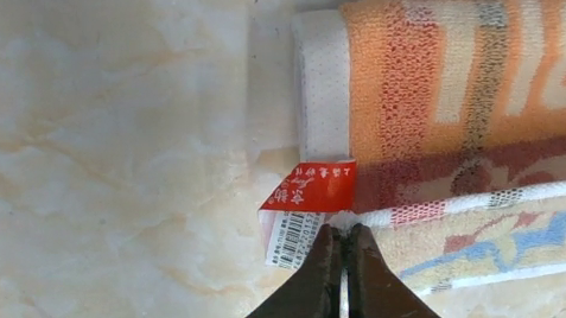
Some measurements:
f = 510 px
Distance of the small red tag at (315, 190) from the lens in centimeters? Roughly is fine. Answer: 16
